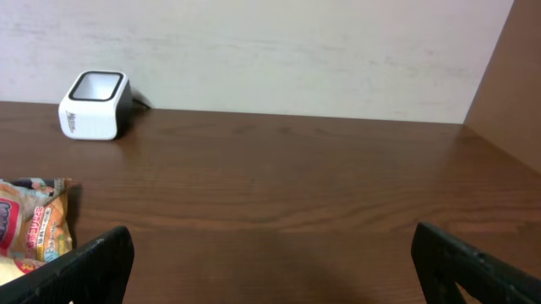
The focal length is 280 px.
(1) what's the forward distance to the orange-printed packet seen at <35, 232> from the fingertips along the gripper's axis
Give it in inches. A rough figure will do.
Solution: 5 in
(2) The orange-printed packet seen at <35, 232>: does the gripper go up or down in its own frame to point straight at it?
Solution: down
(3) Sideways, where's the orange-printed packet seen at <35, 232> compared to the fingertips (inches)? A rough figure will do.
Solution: 9 in to the left
